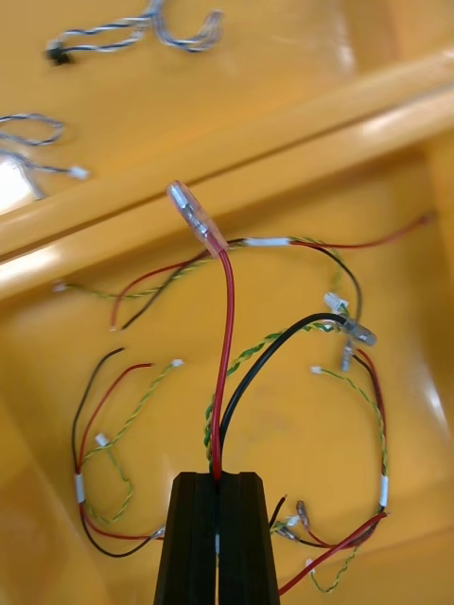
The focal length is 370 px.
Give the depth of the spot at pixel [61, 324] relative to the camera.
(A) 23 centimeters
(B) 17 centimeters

A

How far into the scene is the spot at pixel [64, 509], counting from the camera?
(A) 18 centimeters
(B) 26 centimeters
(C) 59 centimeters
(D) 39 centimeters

B

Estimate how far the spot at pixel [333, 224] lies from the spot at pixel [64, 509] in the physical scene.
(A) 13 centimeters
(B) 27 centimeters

B

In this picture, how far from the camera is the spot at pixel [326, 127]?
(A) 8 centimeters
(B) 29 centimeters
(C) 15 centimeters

C

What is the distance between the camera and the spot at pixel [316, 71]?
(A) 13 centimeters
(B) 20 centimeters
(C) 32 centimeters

B

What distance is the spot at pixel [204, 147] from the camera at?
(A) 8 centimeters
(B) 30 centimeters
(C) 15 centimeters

C

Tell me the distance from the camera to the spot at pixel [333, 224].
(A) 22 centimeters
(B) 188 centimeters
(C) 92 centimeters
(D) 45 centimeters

A

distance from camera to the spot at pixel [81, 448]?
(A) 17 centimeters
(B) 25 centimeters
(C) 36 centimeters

B

